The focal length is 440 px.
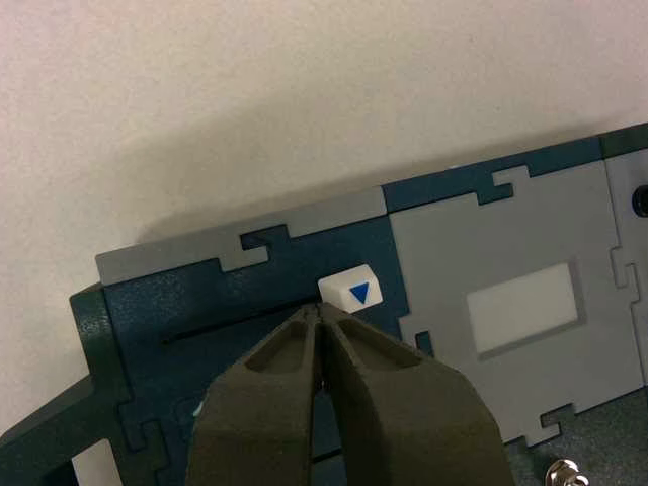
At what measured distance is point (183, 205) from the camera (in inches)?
8.68

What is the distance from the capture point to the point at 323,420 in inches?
5.96

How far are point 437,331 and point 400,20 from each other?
0.605 ft

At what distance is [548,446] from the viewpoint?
0.594 feet

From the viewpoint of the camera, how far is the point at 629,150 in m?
0.191

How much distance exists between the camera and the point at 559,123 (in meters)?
0.287

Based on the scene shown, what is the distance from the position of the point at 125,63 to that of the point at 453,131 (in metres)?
0.185

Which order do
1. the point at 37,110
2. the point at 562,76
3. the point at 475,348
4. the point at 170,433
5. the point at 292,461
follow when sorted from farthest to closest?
the point at 562,76
the point at 37,110
the point at 475,348
the point at 170,433
the point at 292,461

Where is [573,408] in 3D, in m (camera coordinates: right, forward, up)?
(0.101, 0.185, -0.067)

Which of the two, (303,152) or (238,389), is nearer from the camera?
(238,389)

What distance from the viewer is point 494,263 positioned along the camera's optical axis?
17.3 centimetres

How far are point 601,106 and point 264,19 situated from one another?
222mm

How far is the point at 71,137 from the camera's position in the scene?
8.08 inches

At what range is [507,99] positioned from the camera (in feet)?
0.905

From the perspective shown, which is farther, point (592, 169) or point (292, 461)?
point (592, 169)

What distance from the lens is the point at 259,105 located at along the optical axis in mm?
232

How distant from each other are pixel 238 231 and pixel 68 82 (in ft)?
0.452

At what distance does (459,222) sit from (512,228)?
2.4cm

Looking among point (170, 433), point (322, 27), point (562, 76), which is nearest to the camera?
point (170, 433)

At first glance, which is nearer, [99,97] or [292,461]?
[292,461]

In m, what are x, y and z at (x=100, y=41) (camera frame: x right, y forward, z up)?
(-0.111, 0.209, 0.101)

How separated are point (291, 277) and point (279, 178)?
0.326 ft

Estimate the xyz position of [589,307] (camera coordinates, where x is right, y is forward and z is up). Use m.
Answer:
(0.108, 0.186, -0.026)
